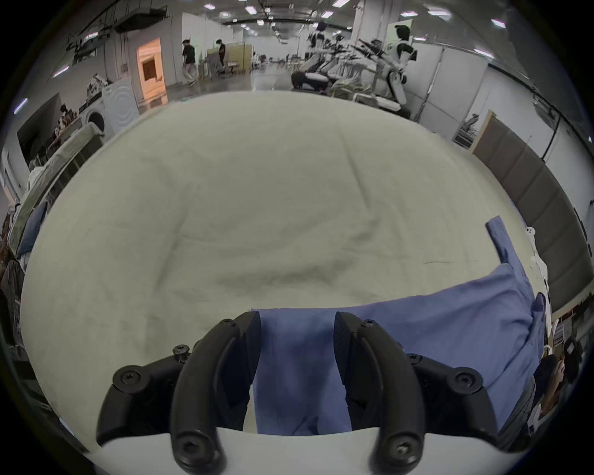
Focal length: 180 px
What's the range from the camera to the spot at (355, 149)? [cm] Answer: 28.8 centimeters
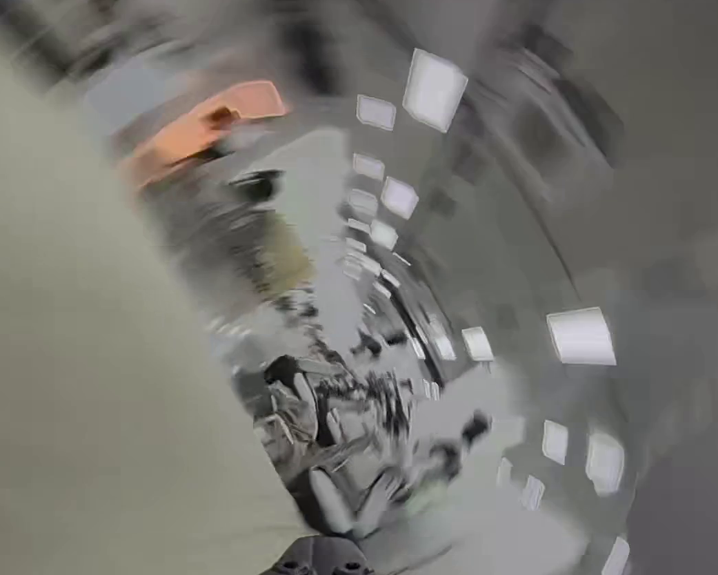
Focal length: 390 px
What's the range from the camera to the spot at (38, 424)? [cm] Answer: 28.7 centimeters
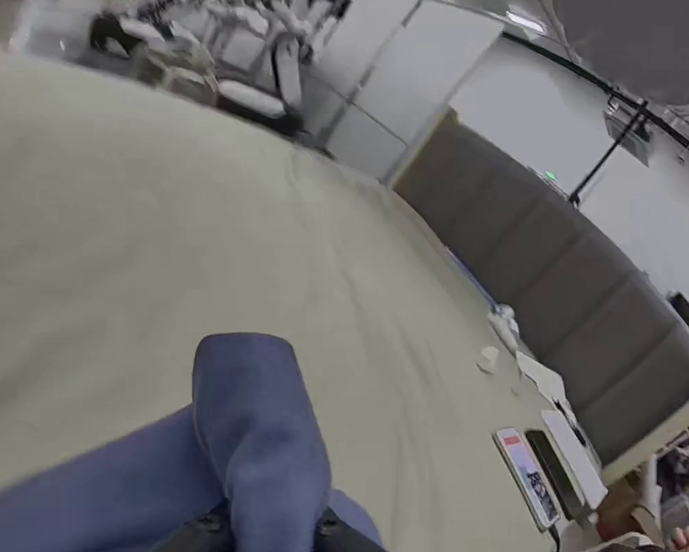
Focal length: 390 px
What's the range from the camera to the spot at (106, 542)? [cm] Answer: 11.7 centimeters
